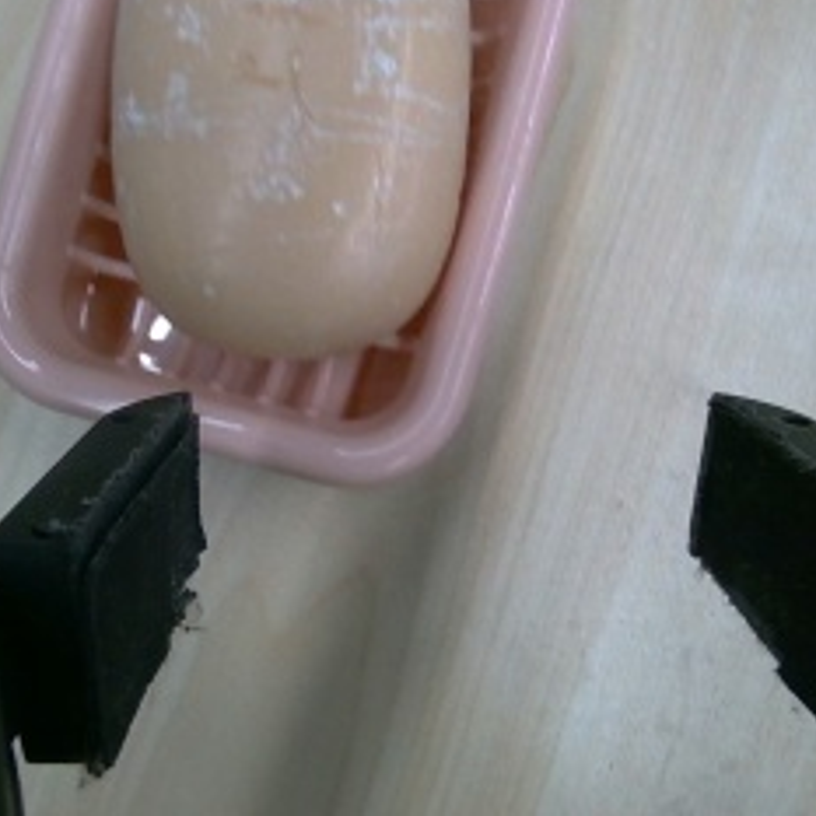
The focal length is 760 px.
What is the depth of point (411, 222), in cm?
11.6
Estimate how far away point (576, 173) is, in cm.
15.5
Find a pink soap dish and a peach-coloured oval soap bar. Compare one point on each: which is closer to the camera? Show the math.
Pink soap dish: at (54, 334), depth ≈ 13.2 cm
Peach-coloured oval soap bar: at (292, 75), depth ≈ 11.2 cm
Depths: 11.2 < 13.2
Closer: peach-coloured oval soap bar
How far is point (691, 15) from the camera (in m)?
0.156
